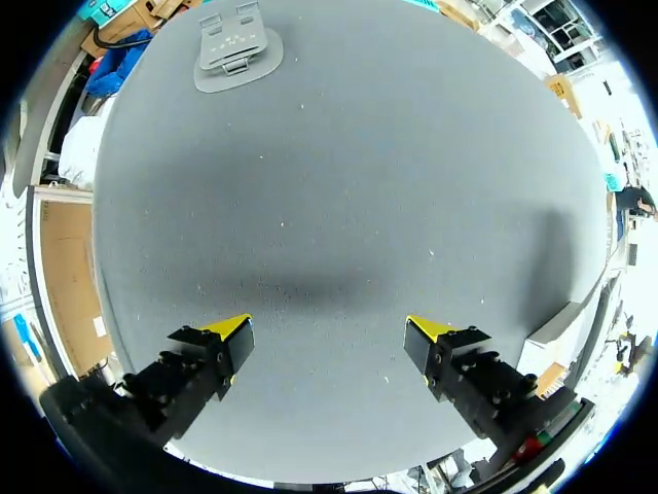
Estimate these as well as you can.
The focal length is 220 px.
Does the spot at 442,93 lie beyond 6 cm of the camera? Return a boolean.
Answer:
True
Estimate how far from the lens the spot at 163,178 is. Tell me briefly.
Answer:
I'd estimate 12.7 cm.
Can you tell how far the spot at 408,163 is from the camera? Tell me briefly.
Answer:
The camera is 14.7 cm from the spot at 408,163.
What's the camera's distance to the spot at 241,213? Tell me briefly.
Answer:
It's roughly 13.7 cm from the lens.
What's the camera's distance to the spot at 430,136? Tell me briefly.
Answer:
I'd say 14.7 cm.
